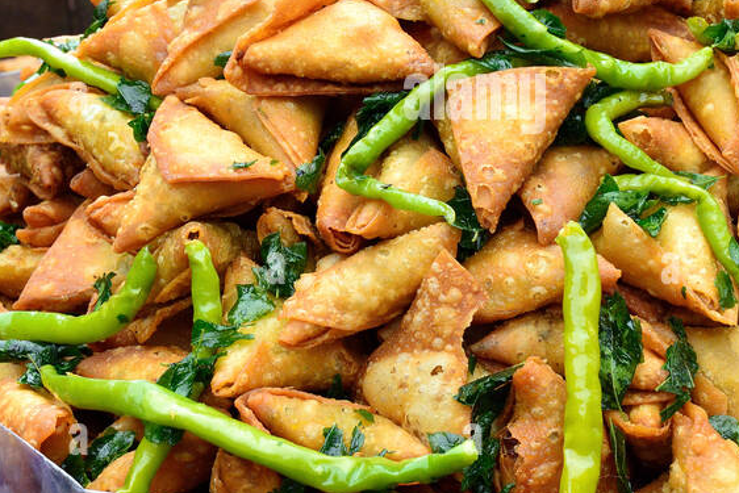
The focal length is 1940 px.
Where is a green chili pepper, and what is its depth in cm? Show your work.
Position in the image: (254, 441)
Endpoints: (42, 383), (467, 468)
Size in pixels = √((467 - 42)² + (468 - 383)²) = 433 px
Real size ≈ 17.3 cm
Depth = focal length · real size / size in pixels = 1940 · 17.3 / 433 = 77.5 cm
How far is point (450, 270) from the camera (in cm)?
81.7
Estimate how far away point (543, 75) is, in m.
0.852
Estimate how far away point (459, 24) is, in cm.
86.0
